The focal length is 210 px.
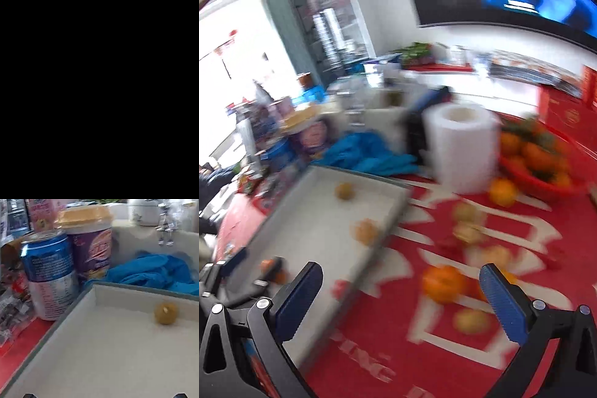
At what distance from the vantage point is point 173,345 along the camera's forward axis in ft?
0.69

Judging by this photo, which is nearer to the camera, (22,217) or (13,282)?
(13,282)

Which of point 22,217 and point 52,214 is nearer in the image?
point 52,214

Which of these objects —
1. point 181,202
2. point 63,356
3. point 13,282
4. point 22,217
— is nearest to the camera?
point 63,356

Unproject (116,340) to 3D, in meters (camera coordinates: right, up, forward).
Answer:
(0.019, -0.046, 0.223)

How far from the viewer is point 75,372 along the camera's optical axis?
18.9 centimetres

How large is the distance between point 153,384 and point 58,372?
0.09 metres

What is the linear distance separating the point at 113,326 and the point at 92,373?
0.07 m

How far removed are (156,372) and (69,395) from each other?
8.4 centimetres

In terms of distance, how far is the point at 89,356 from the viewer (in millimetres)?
207

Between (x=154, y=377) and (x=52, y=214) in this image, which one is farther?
(x=52, y=214)

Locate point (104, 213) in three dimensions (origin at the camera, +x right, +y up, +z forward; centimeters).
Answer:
(0.6, 11.5, 26.2)

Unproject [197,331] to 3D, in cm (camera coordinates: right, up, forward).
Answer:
(11.6, -3.6, 22.6)

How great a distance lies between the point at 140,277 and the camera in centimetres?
27.2

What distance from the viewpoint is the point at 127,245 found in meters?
0.31

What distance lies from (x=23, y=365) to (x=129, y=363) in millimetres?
100

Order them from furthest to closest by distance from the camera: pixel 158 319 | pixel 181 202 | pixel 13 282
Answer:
1. pixel 13 282
2. pixel 181 202
3. pixel 158 319

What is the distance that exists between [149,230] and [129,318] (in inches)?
5.23

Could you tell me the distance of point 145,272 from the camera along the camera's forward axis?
0.28 metres

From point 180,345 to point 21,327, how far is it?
201 millimetres

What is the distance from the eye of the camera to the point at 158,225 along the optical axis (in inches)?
10.86

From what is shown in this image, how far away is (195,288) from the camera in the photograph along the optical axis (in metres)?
0.25

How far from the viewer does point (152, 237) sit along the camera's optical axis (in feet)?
0.94
